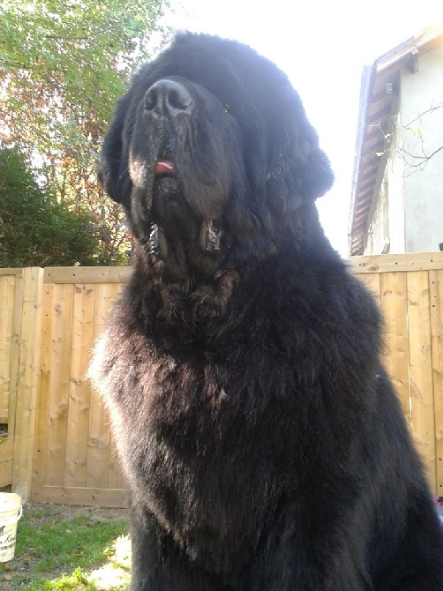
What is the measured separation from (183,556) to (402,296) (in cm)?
337

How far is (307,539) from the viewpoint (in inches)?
59.2

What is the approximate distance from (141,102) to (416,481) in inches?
64.1

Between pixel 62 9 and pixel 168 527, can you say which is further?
pixel 62 9

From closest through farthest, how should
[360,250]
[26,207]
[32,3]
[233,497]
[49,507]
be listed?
[233,497]
[49,507]
[32,3]
[26,207]
[360,250]

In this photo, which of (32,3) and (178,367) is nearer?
(178,367)

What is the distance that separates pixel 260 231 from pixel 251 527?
902 millimetres

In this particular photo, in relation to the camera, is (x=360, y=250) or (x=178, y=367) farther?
(x=360, y=250)

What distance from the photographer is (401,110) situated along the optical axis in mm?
9078

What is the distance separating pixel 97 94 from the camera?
8914 mm

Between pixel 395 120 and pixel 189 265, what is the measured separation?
8.84 meters

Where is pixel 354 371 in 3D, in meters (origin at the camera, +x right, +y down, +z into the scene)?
(0.41, 0.23, 1.67)

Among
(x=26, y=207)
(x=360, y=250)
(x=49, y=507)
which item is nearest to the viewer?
(x=49, y=507)

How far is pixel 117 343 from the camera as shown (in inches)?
75.3

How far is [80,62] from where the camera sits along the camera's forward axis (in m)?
8.27

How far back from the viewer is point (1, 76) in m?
9.88

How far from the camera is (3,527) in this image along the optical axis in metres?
3.52

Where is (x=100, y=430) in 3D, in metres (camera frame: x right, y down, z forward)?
(-1.11, 1.24, 4.98)

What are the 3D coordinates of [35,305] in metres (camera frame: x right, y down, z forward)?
(-1.73, 0.09, 5.04)

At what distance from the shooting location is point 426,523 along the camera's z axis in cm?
188

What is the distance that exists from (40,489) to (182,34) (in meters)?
4.37

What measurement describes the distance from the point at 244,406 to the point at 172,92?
0.96 metres

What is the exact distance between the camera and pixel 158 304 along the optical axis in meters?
1.83
